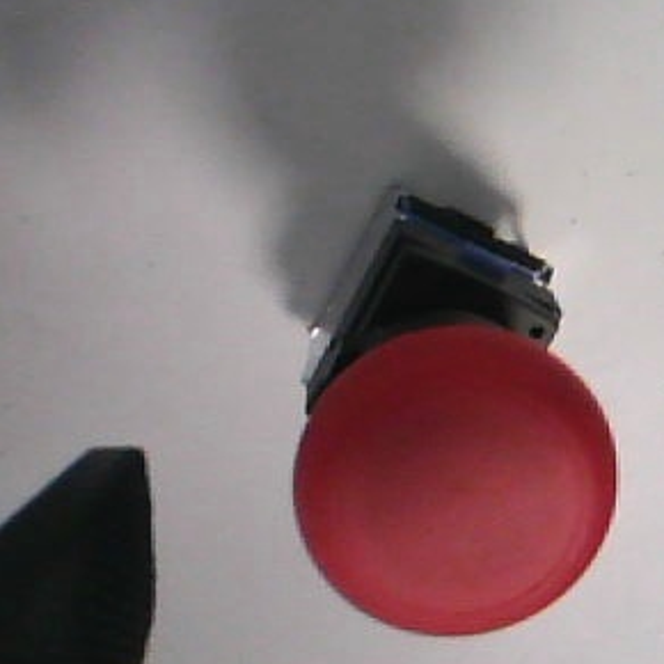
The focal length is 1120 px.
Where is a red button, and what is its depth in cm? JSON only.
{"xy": [456, 465], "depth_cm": 13.0}
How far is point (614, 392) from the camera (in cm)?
21.8
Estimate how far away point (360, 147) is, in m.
0.20
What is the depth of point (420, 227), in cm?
17.7
